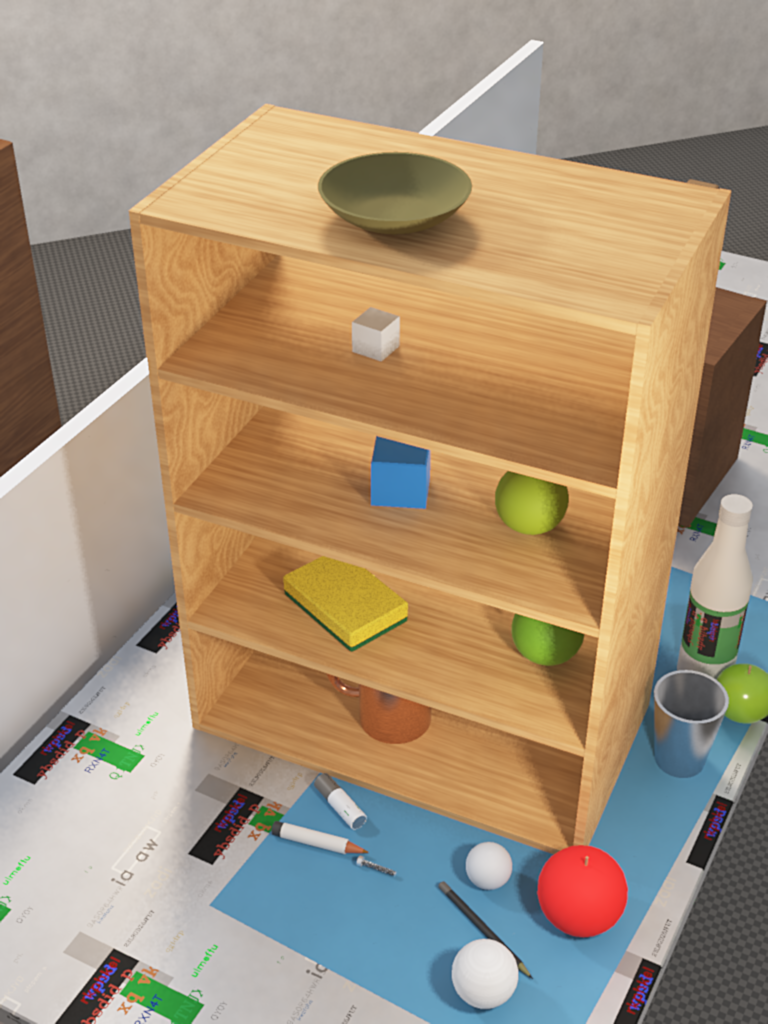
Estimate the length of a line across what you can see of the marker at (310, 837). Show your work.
Actual span: about 9.5 cm
Opposite edges: (272, 827), (368, 852)
Apparent span = sqrt((368 - 272)^2 + (852 - 827)^2) = 99 px
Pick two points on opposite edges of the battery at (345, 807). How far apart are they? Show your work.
Actual span: about 6.7 cm
Opposite edges: (318, 776), (361, 825)
Apparent span = sqrt((361 - 318)^2 + (825 - 776)^2) = 65 px
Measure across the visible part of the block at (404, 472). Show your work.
Actual span: about 5.2 cm
Opposite edges: (371, 470), (429, 474)
Apparent span = sqrt((429 - 371)^2 + (474 - 470)^2) = 58 px
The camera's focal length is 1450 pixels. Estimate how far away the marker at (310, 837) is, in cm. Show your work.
Distance = focal length * actual span / apparent span = 1450 * 9.5 / 99 = 139.1 cm
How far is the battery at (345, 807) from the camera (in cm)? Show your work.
Distance = focal length * actual span / apparent span = 1450 * 6.7 / 65 = 149.5 cm
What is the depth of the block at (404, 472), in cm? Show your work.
Distance = focal length * actual span / apparent span = 1450 * 5.2 / 58 = 130.0 cm
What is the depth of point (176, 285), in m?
1.22
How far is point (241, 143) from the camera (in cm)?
123.7
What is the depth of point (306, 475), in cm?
135.0
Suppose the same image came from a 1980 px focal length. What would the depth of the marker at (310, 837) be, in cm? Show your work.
Distance = focal length * actual span / apparent span = 1980 * 9.5 / 99 = 190.0 cm
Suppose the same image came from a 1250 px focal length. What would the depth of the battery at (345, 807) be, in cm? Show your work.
Distance = focal length * actual span / apparent span = 1250 * 6.7 / 65 = 128.8 cm
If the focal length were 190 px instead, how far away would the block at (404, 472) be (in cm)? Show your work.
Distance = focal length * actual span / apparent span = 190 * 5.2 / 58 = 17.0 cm
